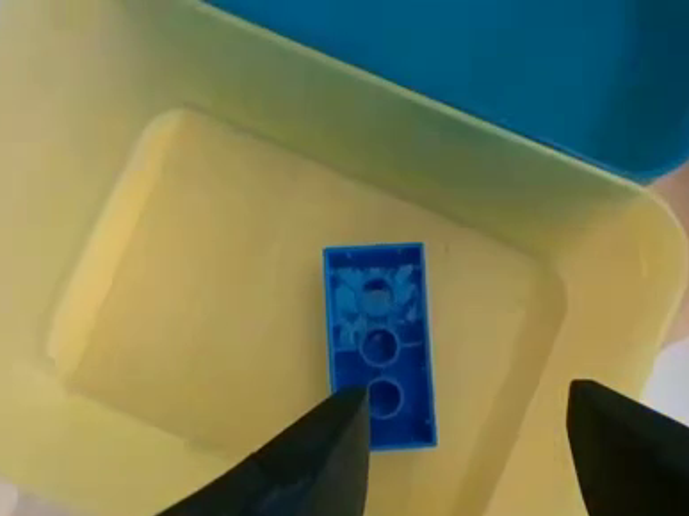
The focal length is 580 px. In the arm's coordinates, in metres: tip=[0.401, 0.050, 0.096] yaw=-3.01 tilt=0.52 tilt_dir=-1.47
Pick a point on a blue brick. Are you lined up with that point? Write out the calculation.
Blue brick: at (381, 344)
Spot straight below the gripper: (439, 418)
Gap right in the image ≈ -0.018 m
Gap up in the image ≈ 0.024 m
Image right, in the arm's axes = (cos(yaw), sin(yaw)) = (cos(-3.01), sin(-3.01)) = (-0.991, -0.131)
Image up, in the arm's axes = (-sin(yaw), cos(yaw)) = (0.131, -0.991)
Move = gap right × image right + gap up × image up = -0.018 × (-0.991, -0.131) + 0.024 × (0.131, -0.991) = (0.021, -0.021) m
Goal = tip + move = (0.401, 0.050) + (0.021, -0.021) = (0.422, 0.029) m
Length of the move = √(0.021² + (-0.021)²) = 0.030 m
Lined up (within 0.02 m)? 0.030 ≥ 0.02, so no
